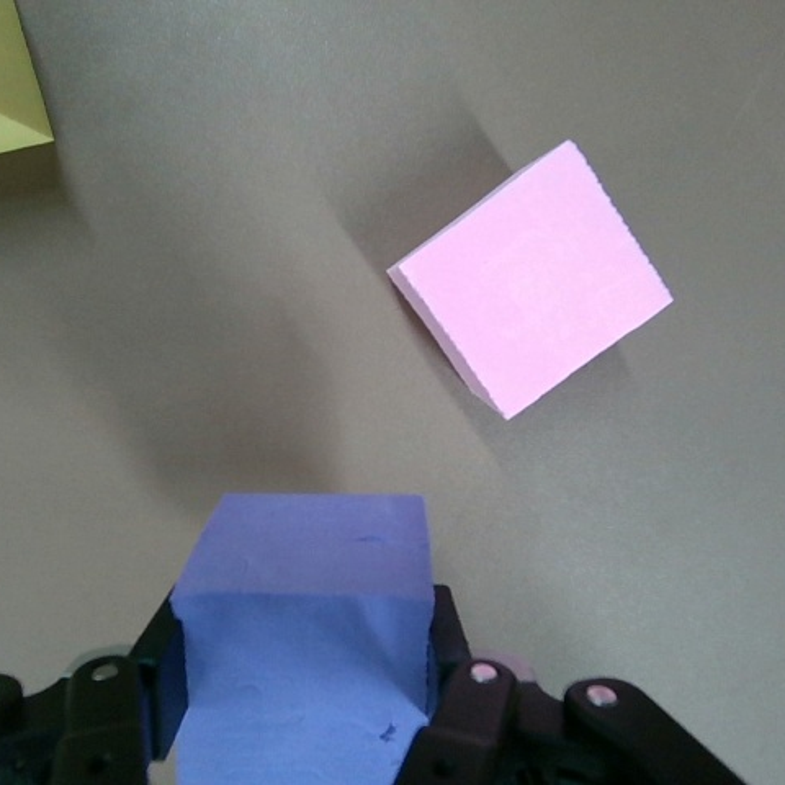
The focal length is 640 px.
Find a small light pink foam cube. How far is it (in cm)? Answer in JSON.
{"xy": [535, 282], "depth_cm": 19.3}
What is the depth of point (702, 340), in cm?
25.4
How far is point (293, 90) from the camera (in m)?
0.239
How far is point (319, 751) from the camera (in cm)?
14.0
